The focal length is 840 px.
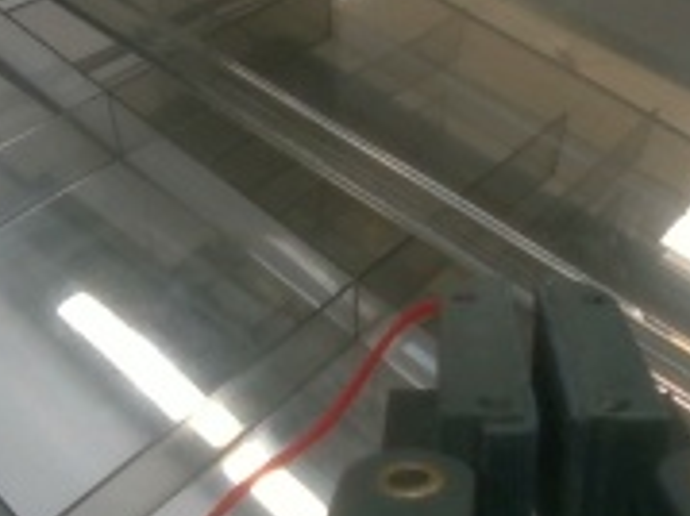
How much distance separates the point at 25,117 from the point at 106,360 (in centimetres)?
7.0

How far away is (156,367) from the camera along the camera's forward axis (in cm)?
24.5

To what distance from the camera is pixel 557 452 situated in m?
0.076

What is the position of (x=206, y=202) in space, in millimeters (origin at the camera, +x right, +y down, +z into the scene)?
(-28, -11, 179)

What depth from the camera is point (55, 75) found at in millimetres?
194

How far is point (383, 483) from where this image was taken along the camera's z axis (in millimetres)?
69

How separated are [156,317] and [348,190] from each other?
0.427ft

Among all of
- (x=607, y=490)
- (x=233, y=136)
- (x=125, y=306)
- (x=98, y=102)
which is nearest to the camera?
(x=607, y=490)

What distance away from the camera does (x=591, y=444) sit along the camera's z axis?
0.232 ft

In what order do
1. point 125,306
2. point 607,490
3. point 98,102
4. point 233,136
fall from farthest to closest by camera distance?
point 125,306
point 98,102
point 233,136
point 607,490

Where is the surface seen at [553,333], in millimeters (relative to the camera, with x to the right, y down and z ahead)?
(22, 8, 85)

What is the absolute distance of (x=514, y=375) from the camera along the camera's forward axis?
0.080 metres

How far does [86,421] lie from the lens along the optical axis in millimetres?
233

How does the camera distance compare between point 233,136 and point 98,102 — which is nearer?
point 233,136

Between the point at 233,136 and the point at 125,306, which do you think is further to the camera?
the point at 125,306

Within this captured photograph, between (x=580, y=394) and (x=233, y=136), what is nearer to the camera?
(x=580, y=394)

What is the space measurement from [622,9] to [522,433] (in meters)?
0.165

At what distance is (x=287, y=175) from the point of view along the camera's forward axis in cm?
15.4

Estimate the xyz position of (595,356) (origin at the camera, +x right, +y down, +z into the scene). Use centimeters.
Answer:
(2.5, 1.0, 8.0)

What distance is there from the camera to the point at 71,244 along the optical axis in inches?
10.91

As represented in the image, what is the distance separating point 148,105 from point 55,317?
0.106 metres

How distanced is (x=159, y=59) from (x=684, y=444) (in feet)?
0.410
